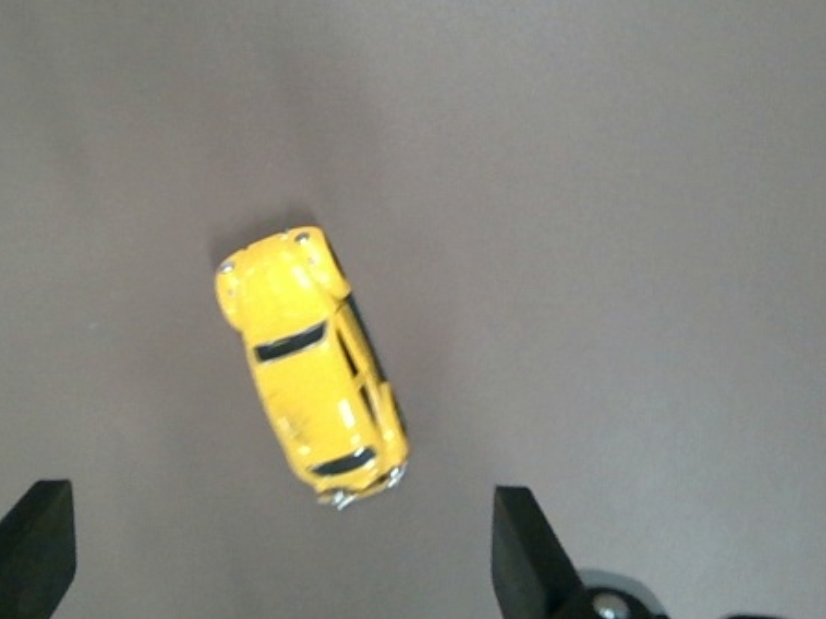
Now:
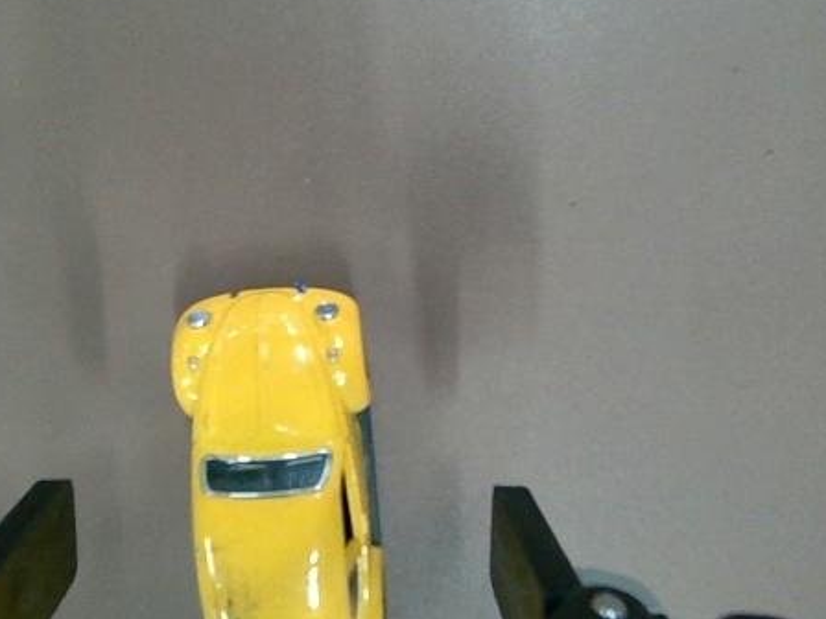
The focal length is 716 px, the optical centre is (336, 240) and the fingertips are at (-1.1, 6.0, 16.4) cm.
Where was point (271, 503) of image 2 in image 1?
[297, 358]
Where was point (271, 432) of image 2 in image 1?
[288, 319]
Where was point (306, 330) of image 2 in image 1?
[294, 255]
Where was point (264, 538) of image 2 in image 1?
[300, 380]
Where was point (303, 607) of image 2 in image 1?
[338, 417]
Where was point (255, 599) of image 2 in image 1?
[306, 416]
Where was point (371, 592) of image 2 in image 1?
[382, 401]
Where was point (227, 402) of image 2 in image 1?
[258, 311]
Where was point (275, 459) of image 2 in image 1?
[294, 334]
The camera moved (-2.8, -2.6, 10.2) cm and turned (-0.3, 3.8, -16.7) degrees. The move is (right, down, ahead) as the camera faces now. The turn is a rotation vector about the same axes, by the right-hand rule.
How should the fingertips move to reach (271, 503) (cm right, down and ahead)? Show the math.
In image 1: (297, 358)
Lens distortion: small
With the camera's turn undone = (297, 358) rotated by (0.3, -3.8, 16.7) degrees = (218, 332)
Disparity in y = 332 − 503 = -171 px
Pixels from centre = 332 − 240 = 92 px
Depth = (focal length × move down − pixels from centre × move ahead) / disparity = (716 × (-2.6) − 92 × 10.2) / (-171) = (-1861.6 − 938.4) / (-171) = -2800 / (-171) = 16.4 cm
Right of the camera = (x − centre x) × depth / focal length = (271 − 336) × 16.4 / 716 = -1.5 cm
Down from the camera = (y − centre y) × depth / focal length = (503 − 240) × 16.4 / 716 = 6.0 cm
Offset = (right, down, depth) − fingertips = (-1.5, 6.0, 16.4) − (-1.1, 6.0, 16.4) = (-0.4, 0.0, 0.0) cm
Would the fingertips close on that exact spot? yes
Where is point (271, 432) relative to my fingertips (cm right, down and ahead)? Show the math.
In image 1: (288, 319)
Lens distortion: small
With the camera's turn undone = (288, 319) rotated by (0.3, -3.8, 16.7) degrees = (220, 292)
Disparity in y = 292 − 432 = -140 px
Pixels from centre = 292 − 240 = 52 px
Depth = (focal length × move down − pixels from centre × move ahead) / disparity = (716 × (-2.6) − 52 × 10.2) / (-140) = (-1861.6 − 530.4) / (-140) = -2392 / (-140) = 17.1 cm
Right of the camera = (x − centre x) × depth / focal length = (271 − 336) × 17.1 / 716 = -1.6 cm
Down from the camera = (y − centre y) × depth / focal length = (432 − 240) × 17.1 / 716 = 4.6 cm
Offset = (right, down, depth) − fingertips = (-1.6, 4.6, 17.1) − (-1.1, 6.0, 16.4) = (-0.5, -1.4, 0.7) cm
Would the fingertips close on that exact spot? maybe
